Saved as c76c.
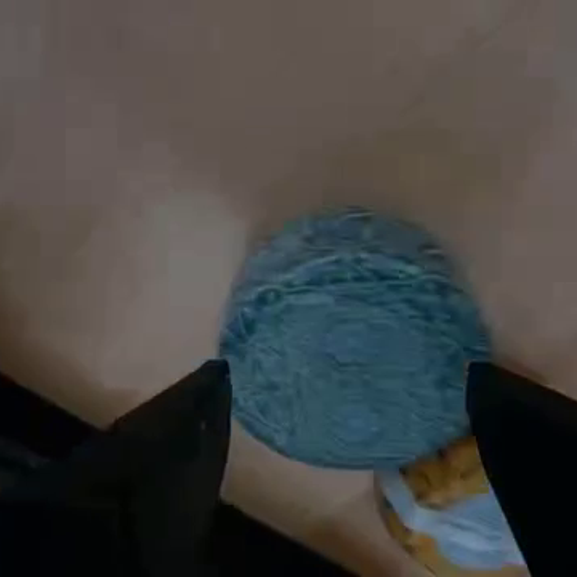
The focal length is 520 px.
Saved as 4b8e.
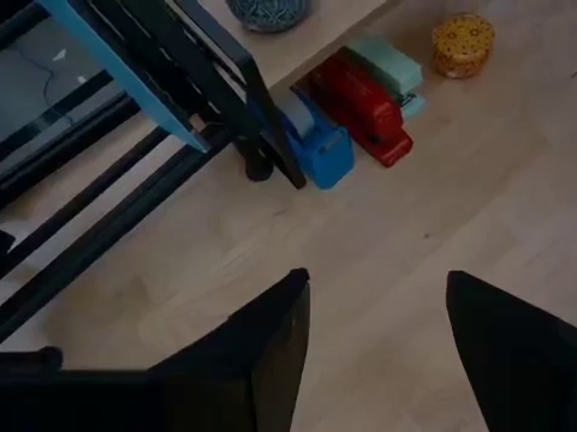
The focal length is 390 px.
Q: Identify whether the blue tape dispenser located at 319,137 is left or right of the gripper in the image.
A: left
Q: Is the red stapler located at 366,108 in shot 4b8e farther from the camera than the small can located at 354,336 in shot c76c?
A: Yes.
